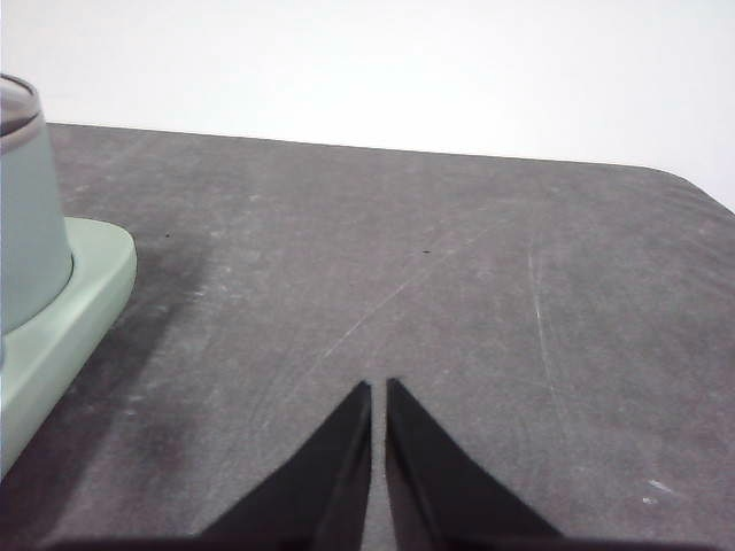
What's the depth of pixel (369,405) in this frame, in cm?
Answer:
10.9
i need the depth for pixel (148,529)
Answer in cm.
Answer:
22.5
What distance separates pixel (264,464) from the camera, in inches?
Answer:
10.2
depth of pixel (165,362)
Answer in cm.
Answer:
31.6
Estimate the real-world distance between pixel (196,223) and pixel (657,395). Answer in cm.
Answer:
39.4
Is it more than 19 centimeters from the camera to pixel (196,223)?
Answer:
yes
